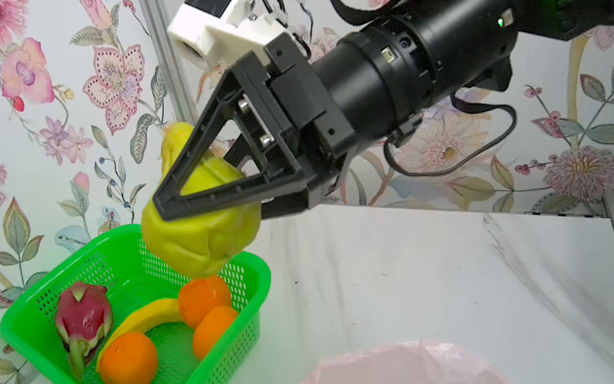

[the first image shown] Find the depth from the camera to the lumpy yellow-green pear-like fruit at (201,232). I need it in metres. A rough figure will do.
Around 0.20 m
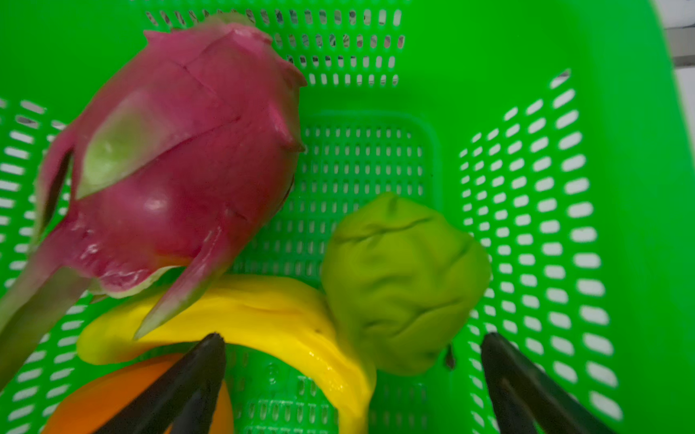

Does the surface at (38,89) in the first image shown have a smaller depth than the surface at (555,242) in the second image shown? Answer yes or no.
No
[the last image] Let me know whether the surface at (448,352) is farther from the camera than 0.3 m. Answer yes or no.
No
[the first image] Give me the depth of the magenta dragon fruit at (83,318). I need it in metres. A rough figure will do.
Around 0.50 m
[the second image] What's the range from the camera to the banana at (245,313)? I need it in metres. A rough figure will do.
Around 0.13 m
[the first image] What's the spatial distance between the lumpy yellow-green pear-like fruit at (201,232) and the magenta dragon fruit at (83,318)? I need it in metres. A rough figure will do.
Around 0.43 m
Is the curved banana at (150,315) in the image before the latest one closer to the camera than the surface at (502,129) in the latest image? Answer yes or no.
No
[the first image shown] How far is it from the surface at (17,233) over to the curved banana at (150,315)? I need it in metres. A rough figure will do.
Around 0.26 m
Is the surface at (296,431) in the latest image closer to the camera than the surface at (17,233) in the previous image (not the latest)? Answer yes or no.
Yes
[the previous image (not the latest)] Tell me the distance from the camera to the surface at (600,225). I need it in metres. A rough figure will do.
Around 0.63 m
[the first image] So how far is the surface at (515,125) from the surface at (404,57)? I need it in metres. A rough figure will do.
Around 0.54 m
